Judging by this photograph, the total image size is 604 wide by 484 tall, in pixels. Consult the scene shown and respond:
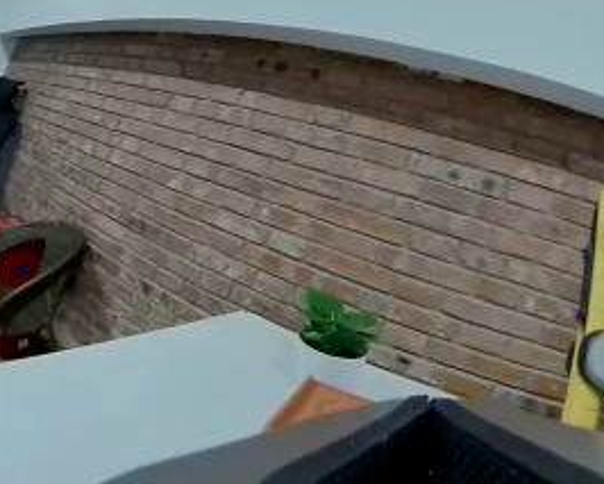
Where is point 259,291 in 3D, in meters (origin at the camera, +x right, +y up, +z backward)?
(-0.116, -0.135, -0.973)

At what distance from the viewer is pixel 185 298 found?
1.100 meters

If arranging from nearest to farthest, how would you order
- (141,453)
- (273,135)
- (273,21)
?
(141,453) < (273,21) < (273,135)

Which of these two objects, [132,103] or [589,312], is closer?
[589,312]

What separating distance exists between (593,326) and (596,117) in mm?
806

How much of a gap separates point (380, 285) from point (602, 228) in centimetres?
71.3

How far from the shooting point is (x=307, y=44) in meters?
0.881

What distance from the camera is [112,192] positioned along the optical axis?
1291 mm

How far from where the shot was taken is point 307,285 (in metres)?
0.907

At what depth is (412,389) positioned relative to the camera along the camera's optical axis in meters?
0.617

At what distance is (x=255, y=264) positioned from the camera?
3.220 ft

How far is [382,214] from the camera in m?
0.820

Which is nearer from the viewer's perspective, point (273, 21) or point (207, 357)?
point (207, 357)

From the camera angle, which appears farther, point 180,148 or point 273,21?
point 180,148

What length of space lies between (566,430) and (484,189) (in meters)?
0.751

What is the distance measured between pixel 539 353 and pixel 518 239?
0.915 feet

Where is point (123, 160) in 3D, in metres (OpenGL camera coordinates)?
(-0.662, 0.285, -1.273)

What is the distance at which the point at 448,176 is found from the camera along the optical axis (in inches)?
29.48

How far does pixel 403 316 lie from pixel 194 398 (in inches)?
19.85

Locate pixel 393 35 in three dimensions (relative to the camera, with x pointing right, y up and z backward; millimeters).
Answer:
(180, 472, -688)

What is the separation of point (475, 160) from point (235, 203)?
0.669 metres

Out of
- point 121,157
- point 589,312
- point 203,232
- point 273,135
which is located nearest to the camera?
point 589,312

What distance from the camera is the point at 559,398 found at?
2.012ft
